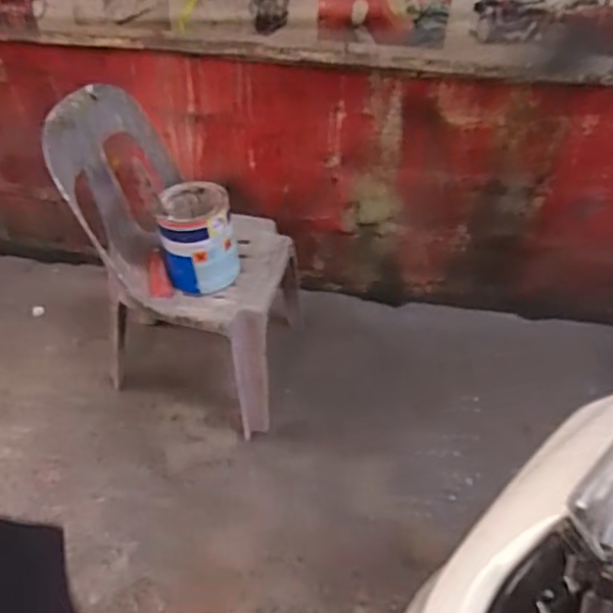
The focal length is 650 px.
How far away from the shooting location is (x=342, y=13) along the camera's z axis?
1.705 metres

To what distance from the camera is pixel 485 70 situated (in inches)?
69.13

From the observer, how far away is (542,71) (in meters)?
1.744

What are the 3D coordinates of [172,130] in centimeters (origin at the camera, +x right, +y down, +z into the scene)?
(-44.1, -58.0, 215.1)

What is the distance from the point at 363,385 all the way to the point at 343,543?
0.516 metres

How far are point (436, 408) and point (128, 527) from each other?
2.810ft

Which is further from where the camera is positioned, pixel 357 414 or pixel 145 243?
pixel 357 414

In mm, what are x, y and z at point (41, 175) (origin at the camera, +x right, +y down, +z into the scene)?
(-985, -486, 2425)

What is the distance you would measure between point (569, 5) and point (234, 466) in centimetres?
143.1

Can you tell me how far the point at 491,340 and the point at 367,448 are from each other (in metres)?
0.569

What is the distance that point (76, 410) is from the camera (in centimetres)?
177.7

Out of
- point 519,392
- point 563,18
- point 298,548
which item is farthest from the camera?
point 519,392

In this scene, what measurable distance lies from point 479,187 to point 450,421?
2.731 feet

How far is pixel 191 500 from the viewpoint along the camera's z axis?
159.7 cm

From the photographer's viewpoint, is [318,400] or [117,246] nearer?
[117,246]

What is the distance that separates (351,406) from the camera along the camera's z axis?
1.809m

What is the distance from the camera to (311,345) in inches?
77.30

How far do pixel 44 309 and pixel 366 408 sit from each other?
3.499 feet

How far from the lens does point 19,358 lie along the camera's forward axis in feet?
6.483

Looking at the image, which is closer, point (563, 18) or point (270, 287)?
point (270, 287)

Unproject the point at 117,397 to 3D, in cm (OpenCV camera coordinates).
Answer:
(-52.3, 25.2, 181.0)

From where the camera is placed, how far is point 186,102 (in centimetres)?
206.3

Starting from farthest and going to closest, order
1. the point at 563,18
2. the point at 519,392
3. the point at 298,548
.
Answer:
the point at 519,392 > the point at 563,18 > the point at 298,548
